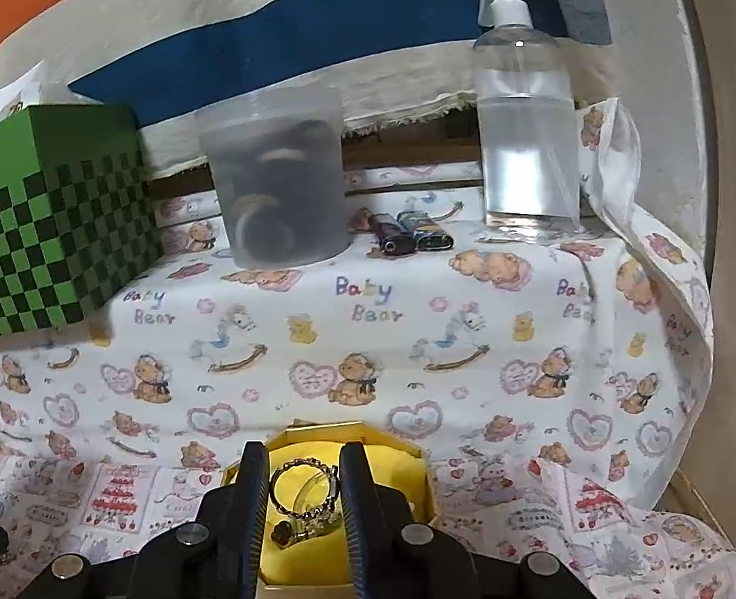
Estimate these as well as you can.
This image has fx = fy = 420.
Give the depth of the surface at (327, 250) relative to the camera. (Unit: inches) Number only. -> 10.0
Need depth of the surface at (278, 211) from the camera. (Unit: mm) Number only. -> 235
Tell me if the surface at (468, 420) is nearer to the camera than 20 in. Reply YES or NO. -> YES
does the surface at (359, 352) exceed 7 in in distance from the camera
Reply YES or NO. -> YES
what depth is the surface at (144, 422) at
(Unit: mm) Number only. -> 253
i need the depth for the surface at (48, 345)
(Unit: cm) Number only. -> 22.6
